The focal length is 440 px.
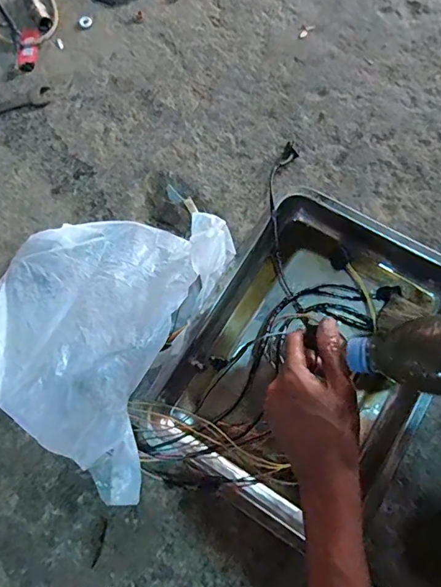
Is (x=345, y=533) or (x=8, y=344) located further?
(x=8, y=344)

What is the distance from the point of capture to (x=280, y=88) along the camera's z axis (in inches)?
24.48

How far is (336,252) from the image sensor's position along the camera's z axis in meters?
0.55

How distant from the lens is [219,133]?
2.002ft

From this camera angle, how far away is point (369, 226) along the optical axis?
52.7 cm

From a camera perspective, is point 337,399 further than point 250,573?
No

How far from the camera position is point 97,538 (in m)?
0.51

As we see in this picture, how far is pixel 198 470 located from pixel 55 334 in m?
0.21

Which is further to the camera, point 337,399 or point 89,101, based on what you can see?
point 89,101

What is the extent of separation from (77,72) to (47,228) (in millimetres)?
236

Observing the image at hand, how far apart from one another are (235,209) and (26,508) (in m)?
0.44

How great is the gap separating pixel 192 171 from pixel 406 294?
31.9 centimetres

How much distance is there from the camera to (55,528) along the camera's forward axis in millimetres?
508

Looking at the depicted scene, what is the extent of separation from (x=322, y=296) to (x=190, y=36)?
427 mm

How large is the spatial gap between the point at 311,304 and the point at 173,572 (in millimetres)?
339

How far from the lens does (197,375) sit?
1.766 ft

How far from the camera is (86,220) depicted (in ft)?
1.92

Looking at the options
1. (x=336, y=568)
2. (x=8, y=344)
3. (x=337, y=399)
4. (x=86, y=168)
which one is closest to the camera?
(x=336, y=568)

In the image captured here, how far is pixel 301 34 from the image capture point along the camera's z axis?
2.103 ft

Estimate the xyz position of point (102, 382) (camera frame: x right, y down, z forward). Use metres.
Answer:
(-0.116, 0.088, 0.438)

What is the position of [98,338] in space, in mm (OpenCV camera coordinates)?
(-127, 47, 460)

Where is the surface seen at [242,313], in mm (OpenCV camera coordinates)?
(28, 25, 556)

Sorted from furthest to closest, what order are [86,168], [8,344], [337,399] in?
1. [86,168]
2. [8,344]
3. [337,399]
